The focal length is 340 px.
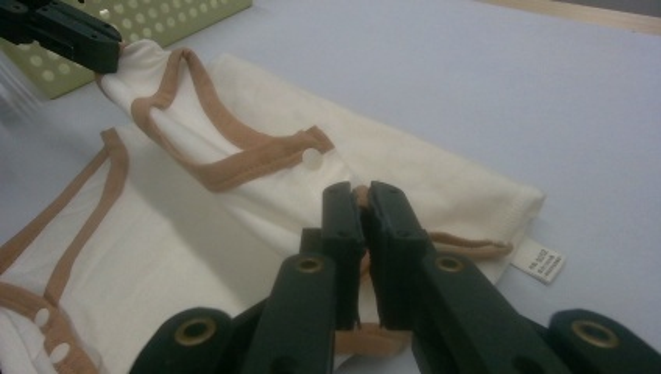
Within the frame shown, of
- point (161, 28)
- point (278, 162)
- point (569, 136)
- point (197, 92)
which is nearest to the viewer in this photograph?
point (278, 162)

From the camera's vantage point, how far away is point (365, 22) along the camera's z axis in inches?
15.16

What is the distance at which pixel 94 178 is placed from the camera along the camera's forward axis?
25.0cm

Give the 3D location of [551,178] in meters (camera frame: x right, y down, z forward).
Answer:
(0.138, -0.005, 0.210)

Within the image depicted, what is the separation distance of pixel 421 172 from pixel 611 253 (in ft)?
0.343

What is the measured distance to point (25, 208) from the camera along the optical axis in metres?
0.237

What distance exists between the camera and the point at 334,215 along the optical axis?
0.085 meters

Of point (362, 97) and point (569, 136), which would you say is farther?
point (362, 97)

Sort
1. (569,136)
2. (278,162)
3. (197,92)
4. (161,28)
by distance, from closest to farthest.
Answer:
(278,162)
(197,92)
(569,136)
(161,28)

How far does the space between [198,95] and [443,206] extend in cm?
15.3

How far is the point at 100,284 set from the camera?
187 millimetres

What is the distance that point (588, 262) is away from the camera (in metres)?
0.171

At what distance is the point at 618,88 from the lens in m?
0.263

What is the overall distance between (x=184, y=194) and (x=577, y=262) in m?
0.236

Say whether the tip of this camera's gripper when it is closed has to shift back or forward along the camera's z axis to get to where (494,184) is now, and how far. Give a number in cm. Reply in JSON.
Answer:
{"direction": "forward", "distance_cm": 6.4}

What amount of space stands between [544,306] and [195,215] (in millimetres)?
200

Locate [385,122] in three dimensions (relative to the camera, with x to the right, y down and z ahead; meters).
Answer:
(0.043, -0.050, 0.261)

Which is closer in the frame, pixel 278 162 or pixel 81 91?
pixel 278 162

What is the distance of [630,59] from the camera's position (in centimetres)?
28.5

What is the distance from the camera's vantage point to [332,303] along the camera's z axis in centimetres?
5.8

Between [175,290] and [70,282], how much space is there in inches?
2.50

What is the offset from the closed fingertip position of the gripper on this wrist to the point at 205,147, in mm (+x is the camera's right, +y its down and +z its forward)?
(-72, -27, 58)

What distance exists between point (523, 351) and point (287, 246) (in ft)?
0.379

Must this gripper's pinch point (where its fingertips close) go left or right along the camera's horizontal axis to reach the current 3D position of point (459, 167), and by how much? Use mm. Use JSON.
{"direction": "right", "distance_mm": 66}

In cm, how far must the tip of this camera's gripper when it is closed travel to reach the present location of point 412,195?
8.8

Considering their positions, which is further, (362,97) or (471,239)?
(362,97)

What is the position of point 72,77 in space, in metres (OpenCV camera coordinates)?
(-0.261, -0.111, 0.341)
